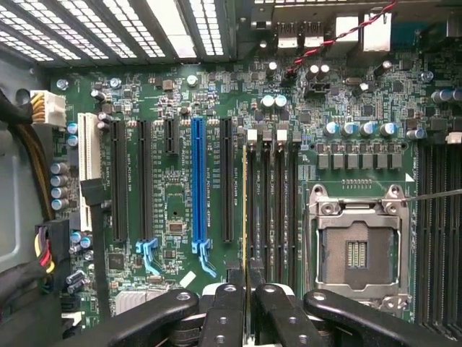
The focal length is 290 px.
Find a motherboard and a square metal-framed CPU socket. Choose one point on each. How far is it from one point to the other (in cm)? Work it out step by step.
Motherboard: pixel (228, 164), depth ≈ 20.4 cm
Square metal-framed CPU socket: pixel (359, 234), depth ≈ 20.7 cm
Offset across the image ≈ 10.9 cm
Depth offset = 20.7 - 20.4 = 0.3 cm
Straight-line distance = √(offset across the image² + depth offset²) = √(10.9² + 0.3²) = 10.9 cm
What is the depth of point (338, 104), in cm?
20.8
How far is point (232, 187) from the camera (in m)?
0.212
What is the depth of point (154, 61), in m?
0.207
